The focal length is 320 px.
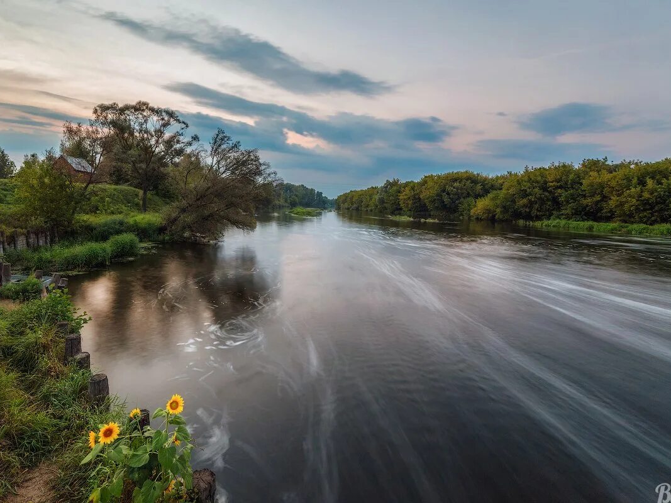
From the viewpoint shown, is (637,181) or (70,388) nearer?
(70,388)

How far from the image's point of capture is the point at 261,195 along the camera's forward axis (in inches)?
1158

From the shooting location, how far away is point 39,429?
13.7ft

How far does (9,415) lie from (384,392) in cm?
610

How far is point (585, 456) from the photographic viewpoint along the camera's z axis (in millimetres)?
5421

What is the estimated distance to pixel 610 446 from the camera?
18.6 feet

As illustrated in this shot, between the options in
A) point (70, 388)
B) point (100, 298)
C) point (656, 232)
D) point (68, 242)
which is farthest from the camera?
point (656, 232)

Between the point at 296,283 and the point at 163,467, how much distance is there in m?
13.5

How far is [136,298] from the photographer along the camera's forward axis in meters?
12.8

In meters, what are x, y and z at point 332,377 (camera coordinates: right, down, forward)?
(-0.08, 2.98, 7.63)

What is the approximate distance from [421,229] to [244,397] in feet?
156

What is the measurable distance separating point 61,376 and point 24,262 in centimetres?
1314

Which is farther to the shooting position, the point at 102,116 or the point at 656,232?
the point at 656,232

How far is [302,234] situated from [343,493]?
36753 millimetres

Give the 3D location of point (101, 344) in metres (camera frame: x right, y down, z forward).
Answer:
(-6.44, 2.57, 8.79)

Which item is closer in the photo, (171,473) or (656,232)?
(171,473)

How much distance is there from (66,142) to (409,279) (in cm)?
5511

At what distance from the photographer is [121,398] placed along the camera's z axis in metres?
6.46

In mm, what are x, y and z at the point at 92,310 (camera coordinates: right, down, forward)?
(-8507, 2060, 11186)

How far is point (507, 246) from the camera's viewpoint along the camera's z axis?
103 feet

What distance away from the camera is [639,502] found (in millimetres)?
4630

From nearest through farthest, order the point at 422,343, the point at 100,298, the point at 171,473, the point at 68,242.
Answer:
the point at 171,473, the point at 422,343, the point at 100,298, the point at 68,242

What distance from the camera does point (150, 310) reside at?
1156 centimetres
